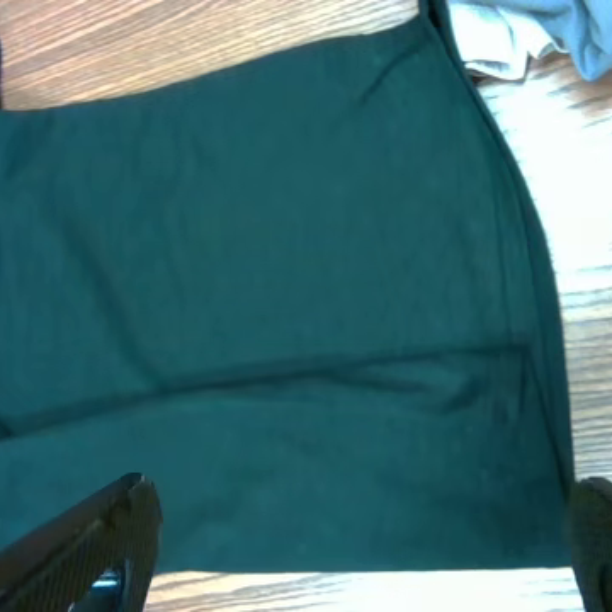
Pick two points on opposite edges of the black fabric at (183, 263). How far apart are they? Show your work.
Real size ≈ 32.4 cm
Opposite edges: (172, 86), (204, 568)
Apparent size = sqrt((204 - 172)^2 + (568 - 86)^2) = 483 px
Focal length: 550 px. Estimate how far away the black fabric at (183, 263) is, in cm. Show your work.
Depth = focal length * real size / apparent size = 550 * 32.4 / 483 = 36.9 cm
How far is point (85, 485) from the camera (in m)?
0.394
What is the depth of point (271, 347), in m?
0.352
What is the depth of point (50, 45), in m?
0.392
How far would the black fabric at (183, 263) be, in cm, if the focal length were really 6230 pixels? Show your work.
Depth = focal length * real size / apparent size = 6230 * 32.4 / 483 = 417.9 cm
